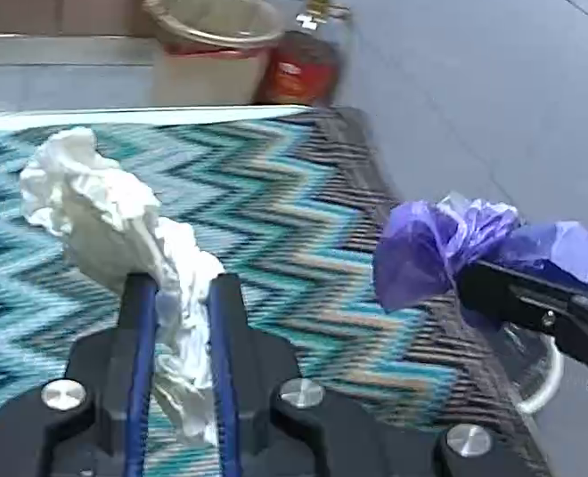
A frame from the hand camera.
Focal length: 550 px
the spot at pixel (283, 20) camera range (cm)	113.9
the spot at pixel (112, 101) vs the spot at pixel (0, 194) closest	spot at pixel (0, 194)
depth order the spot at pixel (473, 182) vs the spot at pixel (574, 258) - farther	spot at pixel (473, 182)
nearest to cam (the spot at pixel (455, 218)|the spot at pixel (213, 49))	spot at pixel (455, 218)
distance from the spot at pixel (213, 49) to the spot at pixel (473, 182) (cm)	52.9
